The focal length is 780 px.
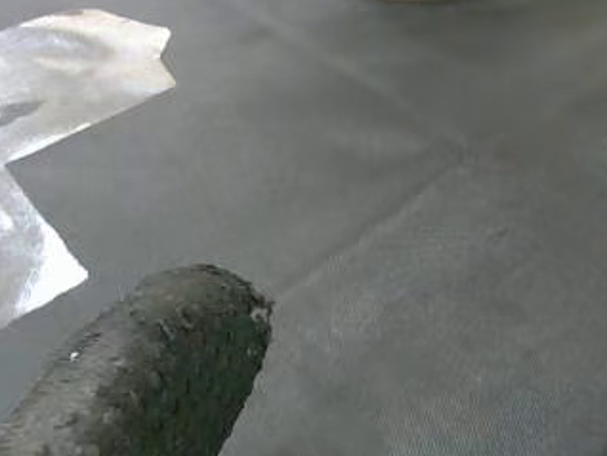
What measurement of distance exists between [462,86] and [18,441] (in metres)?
0.168

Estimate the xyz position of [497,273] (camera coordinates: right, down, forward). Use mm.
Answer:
(42, 10, 165)

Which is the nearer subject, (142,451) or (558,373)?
(142,451)

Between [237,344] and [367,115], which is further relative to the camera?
[367,115]

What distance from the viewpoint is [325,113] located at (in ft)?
0.679

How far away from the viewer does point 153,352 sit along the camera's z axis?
7.5 centimetres

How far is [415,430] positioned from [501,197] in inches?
2.51

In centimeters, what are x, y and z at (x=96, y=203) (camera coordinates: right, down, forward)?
(-4.8, -0.6, 19.3)

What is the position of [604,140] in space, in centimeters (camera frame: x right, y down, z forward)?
(7.7, -2.2, 18.9)

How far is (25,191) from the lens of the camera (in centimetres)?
19.8

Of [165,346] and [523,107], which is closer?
[165,346]

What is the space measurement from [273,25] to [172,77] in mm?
36

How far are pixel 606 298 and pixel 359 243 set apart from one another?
56 millimetres

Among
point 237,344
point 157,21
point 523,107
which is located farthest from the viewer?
point 157,21

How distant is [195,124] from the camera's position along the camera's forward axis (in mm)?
209

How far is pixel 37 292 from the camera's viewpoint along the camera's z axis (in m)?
0.176

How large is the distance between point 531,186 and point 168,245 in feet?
0.282

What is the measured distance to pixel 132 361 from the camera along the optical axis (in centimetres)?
7.3

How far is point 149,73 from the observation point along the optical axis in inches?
8.92

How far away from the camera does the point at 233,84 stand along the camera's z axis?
21.9 cm

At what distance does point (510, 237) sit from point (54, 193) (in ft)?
0.361

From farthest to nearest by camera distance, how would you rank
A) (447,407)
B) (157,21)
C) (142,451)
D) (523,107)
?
(157,21) > (523,107) > (447,407) > (142,451)

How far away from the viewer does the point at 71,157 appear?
8.07 inches
